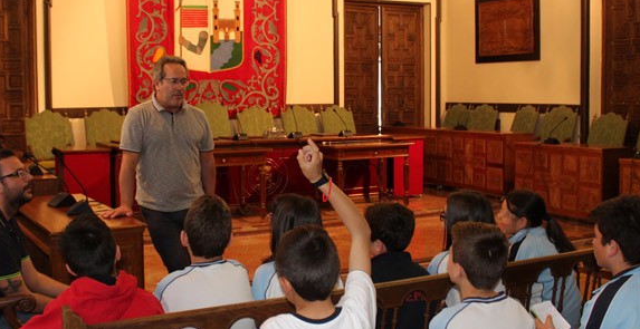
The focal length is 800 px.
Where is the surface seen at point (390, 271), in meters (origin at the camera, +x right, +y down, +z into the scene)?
(0.26, 0.40, 2.97)

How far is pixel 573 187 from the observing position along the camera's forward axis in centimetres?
866

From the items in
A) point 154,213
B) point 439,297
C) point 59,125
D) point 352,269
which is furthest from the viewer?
point 59,125

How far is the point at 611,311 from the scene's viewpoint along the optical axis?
2.55 m

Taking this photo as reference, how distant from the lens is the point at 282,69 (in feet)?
35.8

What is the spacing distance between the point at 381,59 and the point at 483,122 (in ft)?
5.93

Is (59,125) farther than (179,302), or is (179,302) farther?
(59,125)

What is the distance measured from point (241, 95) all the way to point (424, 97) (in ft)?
10.4

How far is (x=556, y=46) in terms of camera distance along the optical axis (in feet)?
34.0

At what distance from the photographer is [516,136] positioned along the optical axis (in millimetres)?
9939

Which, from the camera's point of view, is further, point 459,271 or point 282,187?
point 282,187

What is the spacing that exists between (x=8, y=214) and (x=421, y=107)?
31.2ft

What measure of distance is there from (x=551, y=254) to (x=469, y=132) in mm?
7199

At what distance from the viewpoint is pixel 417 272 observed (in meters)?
3.00

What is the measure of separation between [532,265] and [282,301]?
1108mm

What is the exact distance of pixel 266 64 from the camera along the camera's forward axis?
35.5 feet

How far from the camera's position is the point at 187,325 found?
2.24 m

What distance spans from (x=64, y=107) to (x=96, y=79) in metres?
0.53

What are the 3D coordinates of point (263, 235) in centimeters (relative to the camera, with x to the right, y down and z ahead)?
(-57, 71, 801)

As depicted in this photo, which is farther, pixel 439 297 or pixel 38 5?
pixel 38 5

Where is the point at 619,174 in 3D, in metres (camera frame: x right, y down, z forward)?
(3.07, 0.10, 8.26)

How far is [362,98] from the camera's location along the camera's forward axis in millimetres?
11827

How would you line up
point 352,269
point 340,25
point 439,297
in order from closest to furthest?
point 352,269 < point 439,297 < point 340,25
